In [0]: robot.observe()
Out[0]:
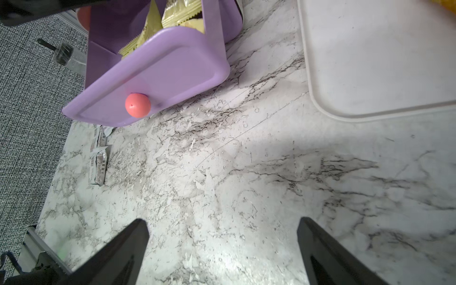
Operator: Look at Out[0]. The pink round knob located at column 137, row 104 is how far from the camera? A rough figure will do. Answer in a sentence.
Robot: Along the camera's viewing axis, the pink round knob located at column 137, row 104 is 16cm out.
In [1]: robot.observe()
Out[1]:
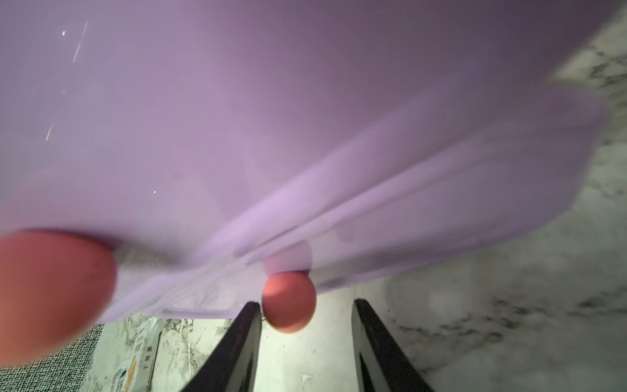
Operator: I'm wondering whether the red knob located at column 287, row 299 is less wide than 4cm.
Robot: yes
